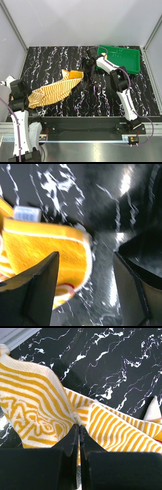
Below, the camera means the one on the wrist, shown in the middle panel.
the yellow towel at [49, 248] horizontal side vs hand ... left
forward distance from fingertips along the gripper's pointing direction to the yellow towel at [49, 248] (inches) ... 0.8
